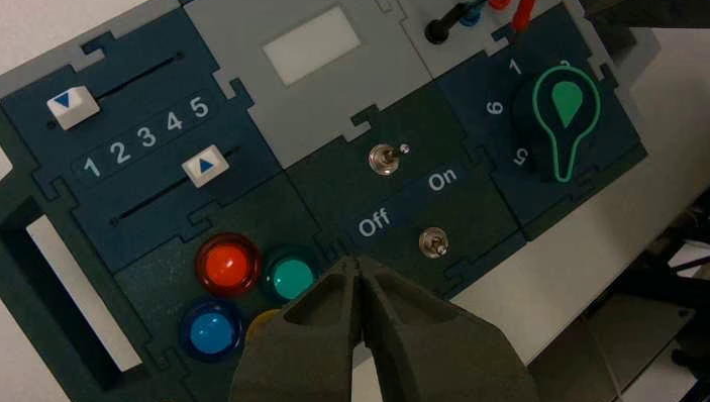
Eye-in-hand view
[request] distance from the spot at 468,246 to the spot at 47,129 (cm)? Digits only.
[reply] 22.3
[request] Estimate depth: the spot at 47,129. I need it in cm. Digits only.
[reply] 19.7
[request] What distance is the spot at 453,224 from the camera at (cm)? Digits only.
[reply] 24.6
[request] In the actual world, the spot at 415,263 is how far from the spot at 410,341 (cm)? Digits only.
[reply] 17.1
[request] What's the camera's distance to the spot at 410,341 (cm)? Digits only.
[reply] 7.1
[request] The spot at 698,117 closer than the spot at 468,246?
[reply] no
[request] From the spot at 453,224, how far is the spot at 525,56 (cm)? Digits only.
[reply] 10.8
